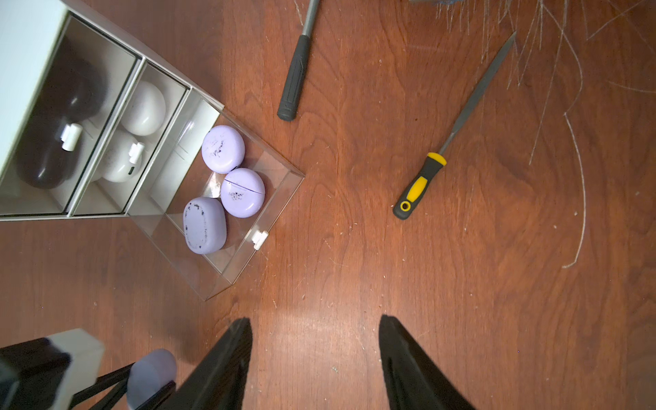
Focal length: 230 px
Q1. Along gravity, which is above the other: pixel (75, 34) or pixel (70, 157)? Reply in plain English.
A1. Pixel (75, 34) is higher.

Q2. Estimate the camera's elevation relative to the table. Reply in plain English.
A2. It's 23.0 centimeters up.

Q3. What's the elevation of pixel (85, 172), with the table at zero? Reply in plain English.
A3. It's 9.3 centimeters up.

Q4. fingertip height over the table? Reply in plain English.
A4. The drop is 13.7 centimeters.

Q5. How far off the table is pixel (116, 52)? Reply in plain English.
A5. It's 10.7 centimeters up.

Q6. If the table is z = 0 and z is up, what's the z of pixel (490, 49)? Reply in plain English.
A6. It's 0.0 centimeters up.

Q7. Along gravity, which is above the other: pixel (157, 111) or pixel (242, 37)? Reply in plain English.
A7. It's pixel (157, 111).

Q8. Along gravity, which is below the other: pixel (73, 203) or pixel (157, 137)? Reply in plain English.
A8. It's pixel (157, 137).

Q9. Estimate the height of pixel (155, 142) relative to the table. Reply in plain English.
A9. It's 5.1 centimeters up.

